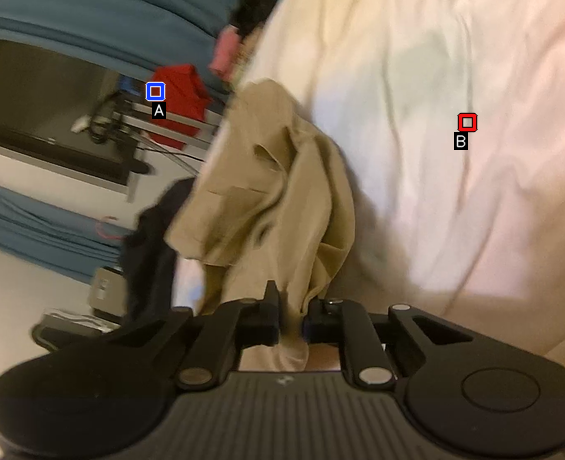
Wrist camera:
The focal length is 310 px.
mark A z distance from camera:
115.1 centimeters
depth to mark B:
14.1 centimeters
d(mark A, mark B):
131.7 centimeters
